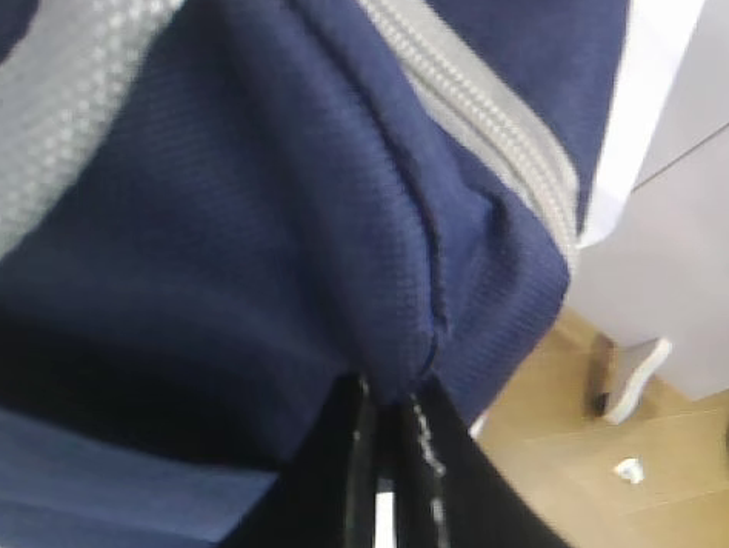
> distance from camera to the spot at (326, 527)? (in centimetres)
7.9 centimetres
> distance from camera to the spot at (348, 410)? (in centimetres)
10.4 centimetres
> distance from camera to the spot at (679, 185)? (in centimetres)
117.2 centimetres
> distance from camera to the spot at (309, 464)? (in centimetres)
9.1 centimetres
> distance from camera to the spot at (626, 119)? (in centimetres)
49.4 centimetres
